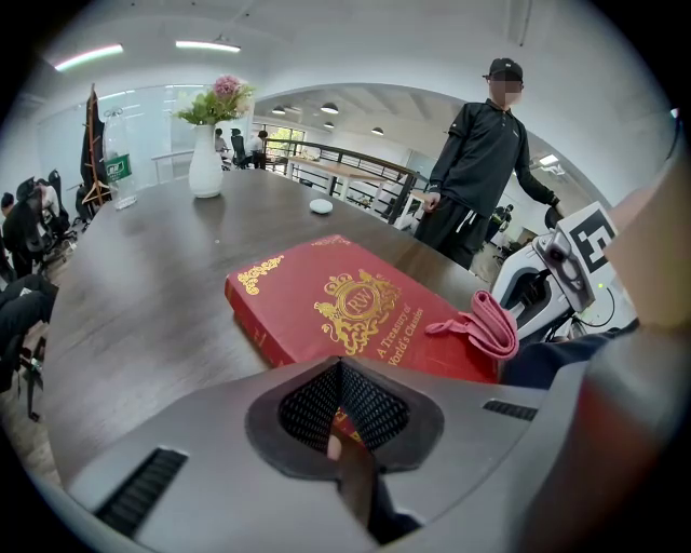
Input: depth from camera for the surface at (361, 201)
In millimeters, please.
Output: 2892
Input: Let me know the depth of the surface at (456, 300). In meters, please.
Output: 0.292
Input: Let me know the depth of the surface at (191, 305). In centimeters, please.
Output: 14.9
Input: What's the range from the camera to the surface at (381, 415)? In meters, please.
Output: 0.061
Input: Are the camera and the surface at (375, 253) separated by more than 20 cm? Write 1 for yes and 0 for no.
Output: 1
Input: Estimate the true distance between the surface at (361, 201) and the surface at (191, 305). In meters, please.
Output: 3.150
